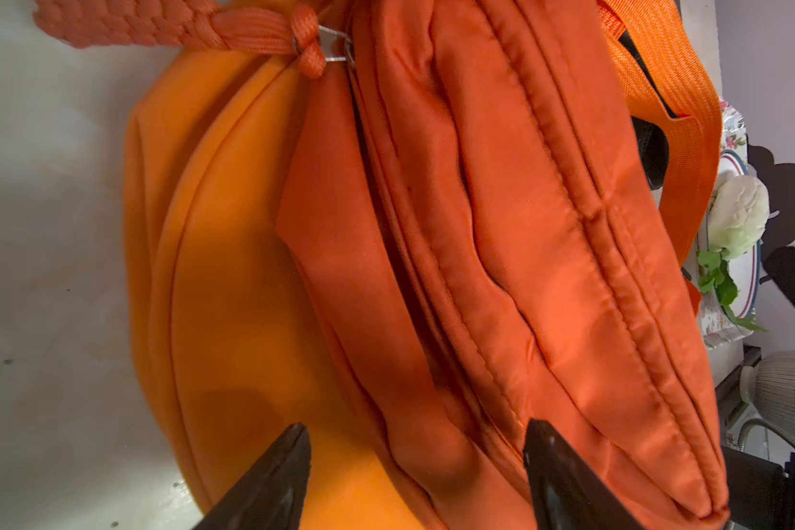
Toward which side of the frame must the pinched strap near column 172, row 16 be moved to get to the orange bag near column 469, row 226? Say left or right.
Options: left | right
Answer:
right
On screen, must the orange bag near column 469, row 226 move down or up to reach the pinched strap near column 172, row 16?
Options: down | up
Answer:
up
